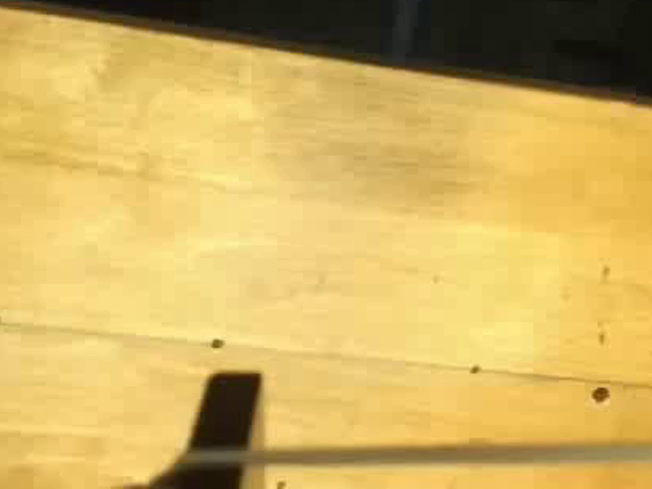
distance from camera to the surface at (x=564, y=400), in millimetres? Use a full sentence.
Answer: The surface at (x=564, y=400) is at a depth of 592 mm.
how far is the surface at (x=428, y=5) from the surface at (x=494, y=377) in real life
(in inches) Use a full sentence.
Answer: The distance of the surface at (x=494, y=377) from the surface at (x=428, y=5) is about 29.7 in.
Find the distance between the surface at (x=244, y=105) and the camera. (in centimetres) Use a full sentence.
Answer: The distance between the lens and the surface at (x=244, y=105) is 51.3 cm.
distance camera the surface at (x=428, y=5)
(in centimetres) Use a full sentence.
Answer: Relative to the camera, the surface at (x=428, y=5) sits at a depth of 126.4 cm.
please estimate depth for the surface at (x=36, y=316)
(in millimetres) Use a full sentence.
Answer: The surface at (x=36, y=316) appears at a camera distance of 543 mm.
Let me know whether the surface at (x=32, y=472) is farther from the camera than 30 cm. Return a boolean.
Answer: true
